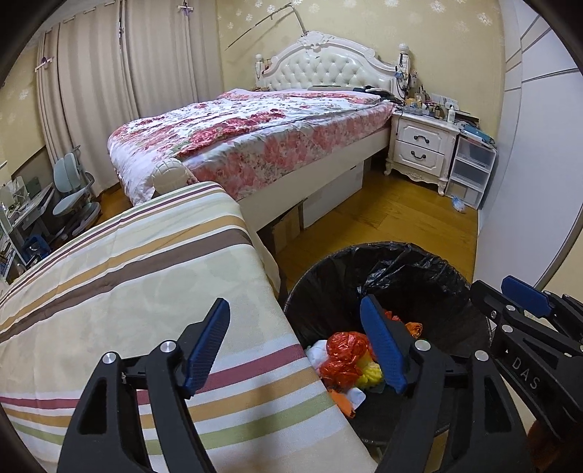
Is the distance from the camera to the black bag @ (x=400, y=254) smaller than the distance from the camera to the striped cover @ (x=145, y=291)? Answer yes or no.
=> no
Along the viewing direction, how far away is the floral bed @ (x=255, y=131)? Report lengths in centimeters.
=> 67.9
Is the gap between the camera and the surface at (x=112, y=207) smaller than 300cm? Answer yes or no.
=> yes
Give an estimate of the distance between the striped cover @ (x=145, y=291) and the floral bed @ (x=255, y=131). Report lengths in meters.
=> 0.656
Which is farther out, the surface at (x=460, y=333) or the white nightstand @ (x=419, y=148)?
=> white nightstand @ (x=419, y=148)
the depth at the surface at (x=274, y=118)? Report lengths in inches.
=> 30.3
